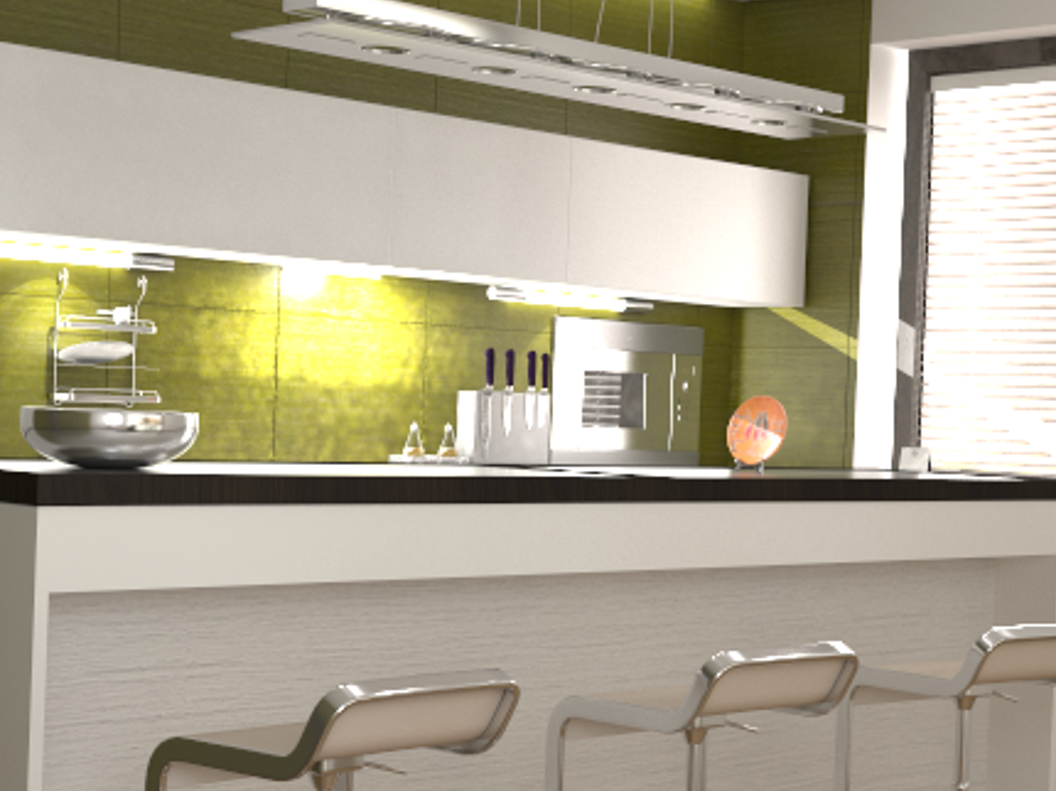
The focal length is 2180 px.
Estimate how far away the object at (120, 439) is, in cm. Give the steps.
Opposite edges: (22, 433), (196, 437)
Real span: about 31.8 cm
Span in the image = sqrt((196 - 22)^2 + (437 - 433)^2) = 174 px
Distance = focal length * real span / span in the image = 2180 * 31.8 / 174 = 398.4 cm
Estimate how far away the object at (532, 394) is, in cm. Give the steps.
Opposite edges: (533, 352), (532, 427)
Real span: about 22.7 cm
Span in the image = sqrt((533 - 532)^2 + (427 - 352)^2) = 75 px
Distance = focal length * real span / span in the image = 2180 * 22.7 / 75 = 659.8 cm
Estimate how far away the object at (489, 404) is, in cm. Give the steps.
Opposite edges: (488, 345), (488, 463)
Real span: about 34.4 cm
Span in the image = 463 - 345 = 118 px
Distance = focal length * real span / span in the image = 2180 * 34.4 / 118 = 635.5 cm
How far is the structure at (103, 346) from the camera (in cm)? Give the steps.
Opposite edges: (66, 267), (66, 406)
Real span: about 35.6 cm
Span in the image = 406 - 267 = 139 px
Distance = focal length * real span / span in the image = 2180 * 35.6 / 139 = 558.3 cm
